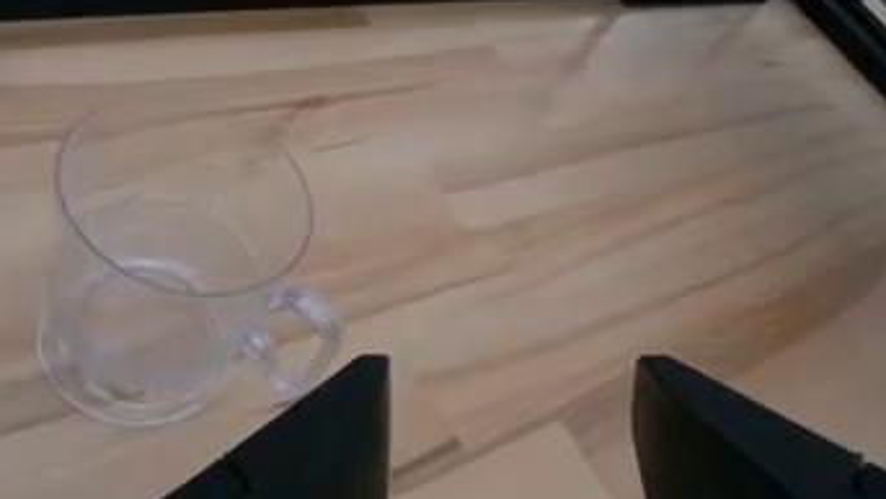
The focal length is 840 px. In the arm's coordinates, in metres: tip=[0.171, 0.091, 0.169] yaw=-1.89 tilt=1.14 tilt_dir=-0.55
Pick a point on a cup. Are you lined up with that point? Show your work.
Cup: at (184, 202)
Spot straight below the gripper: below the image
Gap right in the image ≈ -0.037 m
Gap up in the image ≈ 0.182 m
Image right, in the arm's axes = (cos(yaw), sin(yaw)) = (cos(-1.89), sin(-1.89)) = (-0.314, -0.949)
Image up, in the arm's axes = (-sin(yaw), cos(yaw)) = (0.949, -0.314)
Move = gap right · image right + gap up · image up = -0.037 · (-0.314, -0.949) + 0.182 · (0.949, -0.314) = (0.184, -0.022) m
Target = tip + move = (0.171, 0.091) + (0.184, -0.022) = (0.355, 0.069) m
Length of the move = √(0.184² + (-0.022)²) = 0.185 m
Lined up (within 0.02 m)? 0.185 ≥ 0.02, so no
